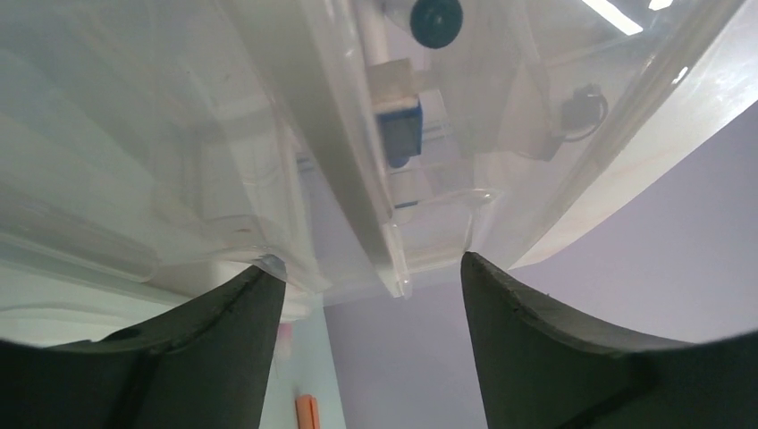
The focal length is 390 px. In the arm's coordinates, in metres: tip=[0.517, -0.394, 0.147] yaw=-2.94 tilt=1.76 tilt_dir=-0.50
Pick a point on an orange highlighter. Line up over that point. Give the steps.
Orange highlighter: pixel (307, 406)
Spot straight below the gripper: (376, 261)
Offset right in the image ≈ 0.152 m (measured in the arm's xy plane; from this camera angle, the point appears left of the landing spot)
Offset up in the image ≈ 0.245 m (measured in the arm's xy plane; from this camera angle, the point appears below the landing spot)
Image right, in the arm's axes = (cos(yaw), sin(yaw)) = (cos(-2.94), sin(-2.94)) = (-0.980, -0.200)
Image up, in the arm's axes = (-sin(yaw), cos(yaw)) = (0.200, -0.980)
Move = offset right · image right + offset up · image up = 0.152 · (-0.980, -0.200) + 0.245 · (0.200, -0.980) = (-0.100, -0.270) m
Target = tip + move = (0.517, -0.394) + (-0.100, -0.270) = (0.417, -0.664) m
Distance to move = √((-0.100)² + (-0.270)²) = 0.288 m
Lined up before moving (within 0.02 m)? 0.288 ≥ 0.02, so no
